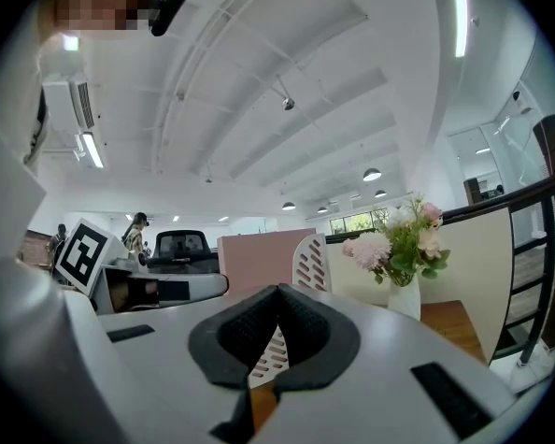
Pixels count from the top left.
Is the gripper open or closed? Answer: Closed or nearly closed
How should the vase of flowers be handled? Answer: Grip the vase gently around its body and keep it upright so that it doesn't tip or crush the flowers.
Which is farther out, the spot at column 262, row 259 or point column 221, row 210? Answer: point column 221, row 210
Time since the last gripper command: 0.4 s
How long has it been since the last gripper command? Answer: It has been 0.4 s since the last gripper command.
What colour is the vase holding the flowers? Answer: The vase is white.
